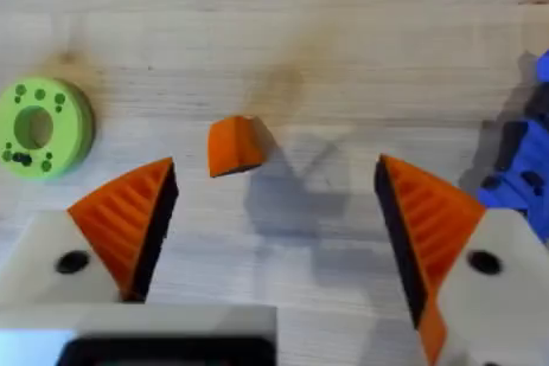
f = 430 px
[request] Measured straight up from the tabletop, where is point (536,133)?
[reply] around 34 mm
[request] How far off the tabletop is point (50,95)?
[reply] around 20 mm
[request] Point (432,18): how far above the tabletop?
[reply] around 0 mm
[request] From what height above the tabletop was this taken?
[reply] around 344 mm
